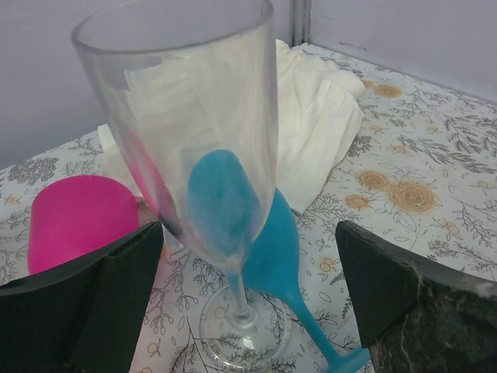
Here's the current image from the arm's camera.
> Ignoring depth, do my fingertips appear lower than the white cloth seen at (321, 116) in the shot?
Yes.
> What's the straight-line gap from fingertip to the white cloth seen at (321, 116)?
23.5 cm.
